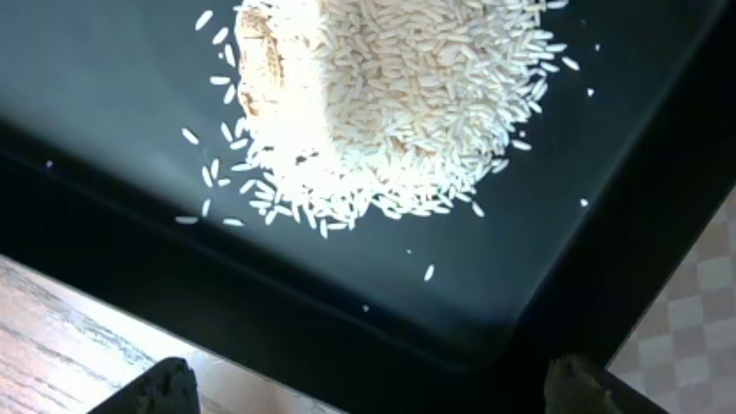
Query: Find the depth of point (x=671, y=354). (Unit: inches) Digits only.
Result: 8.4
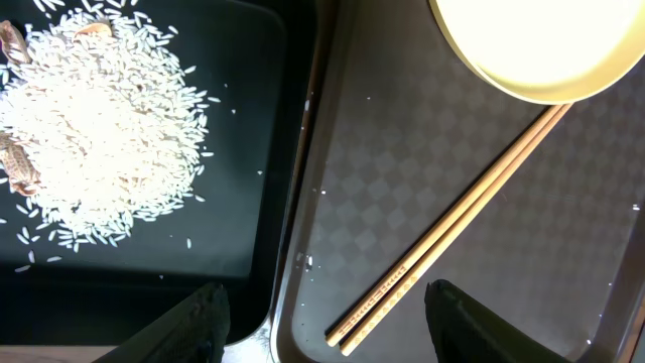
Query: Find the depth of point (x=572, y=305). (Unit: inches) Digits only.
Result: 10.7
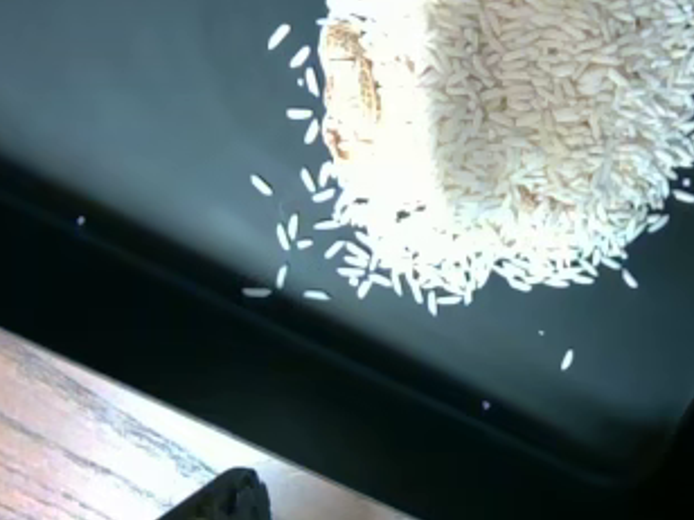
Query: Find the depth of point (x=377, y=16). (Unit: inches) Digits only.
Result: 6.9
